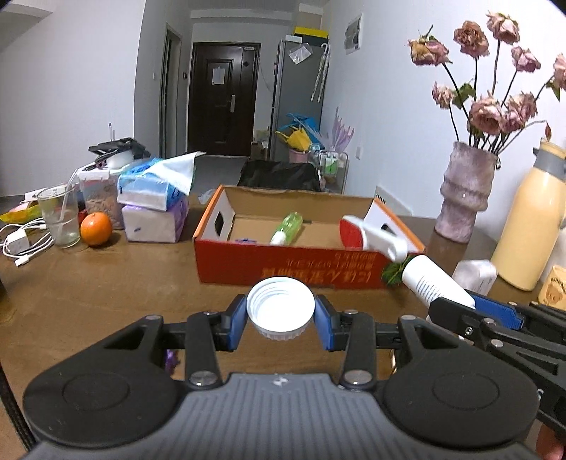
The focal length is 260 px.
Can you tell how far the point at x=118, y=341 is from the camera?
I'd say 0.07 m.

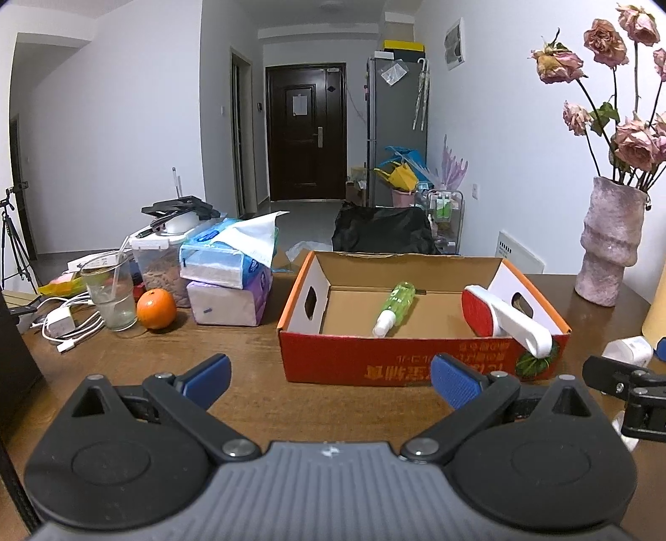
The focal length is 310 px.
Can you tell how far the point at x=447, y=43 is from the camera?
I'd say 1.79 m.

